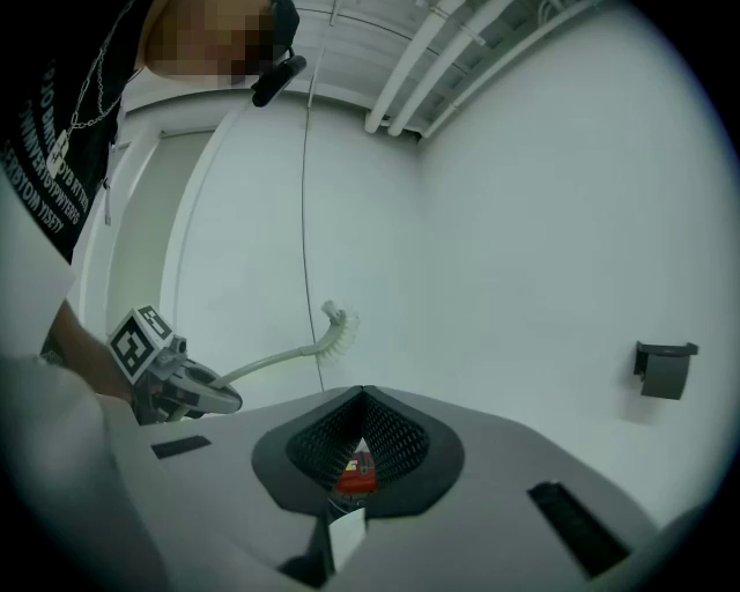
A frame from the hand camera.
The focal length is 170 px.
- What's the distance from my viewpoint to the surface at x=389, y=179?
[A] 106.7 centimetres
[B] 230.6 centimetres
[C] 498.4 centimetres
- [A]
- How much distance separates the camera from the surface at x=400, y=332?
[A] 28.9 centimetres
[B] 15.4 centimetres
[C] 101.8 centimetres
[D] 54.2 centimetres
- [C]
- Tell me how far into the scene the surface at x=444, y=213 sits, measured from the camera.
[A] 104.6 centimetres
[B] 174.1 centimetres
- [A]
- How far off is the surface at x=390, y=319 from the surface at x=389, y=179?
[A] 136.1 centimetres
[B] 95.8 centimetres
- [B]
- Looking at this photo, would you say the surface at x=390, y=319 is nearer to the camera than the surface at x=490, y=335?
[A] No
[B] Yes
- [A]
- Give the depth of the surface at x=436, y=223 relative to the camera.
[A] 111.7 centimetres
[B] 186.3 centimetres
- [A]
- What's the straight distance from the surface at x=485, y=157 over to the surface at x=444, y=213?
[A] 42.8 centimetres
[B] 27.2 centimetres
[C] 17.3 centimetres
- [A]
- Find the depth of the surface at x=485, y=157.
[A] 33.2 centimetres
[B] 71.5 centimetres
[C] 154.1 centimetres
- [B]
